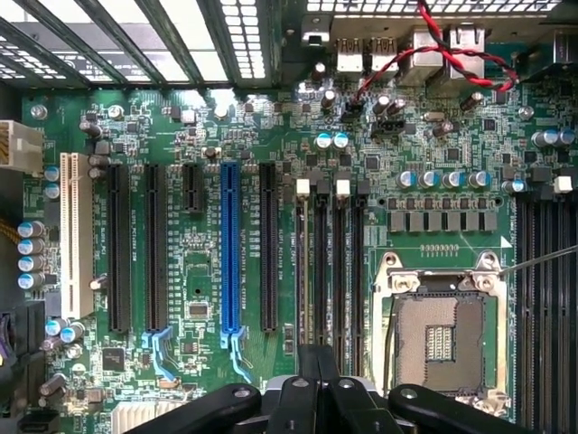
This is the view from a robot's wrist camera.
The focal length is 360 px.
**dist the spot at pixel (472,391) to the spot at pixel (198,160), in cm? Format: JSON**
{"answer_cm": 20.2}

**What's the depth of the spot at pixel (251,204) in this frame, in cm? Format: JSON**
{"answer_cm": 19.8}

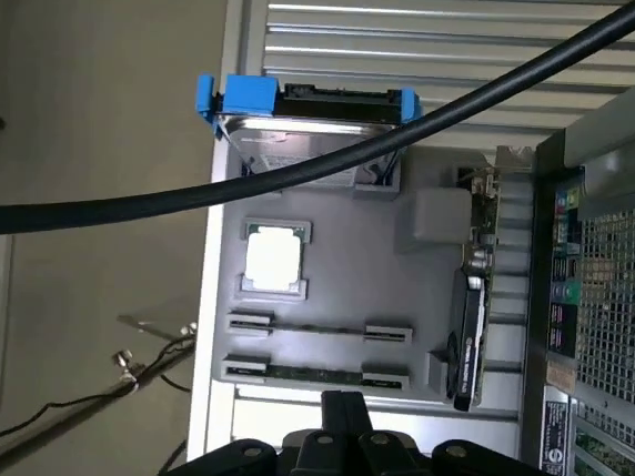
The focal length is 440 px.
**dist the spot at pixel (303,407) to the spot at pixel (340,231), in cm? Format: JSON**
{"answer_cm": 15.1}

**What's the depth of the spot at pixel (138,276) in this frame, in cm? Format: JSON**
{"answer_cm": 122.7}

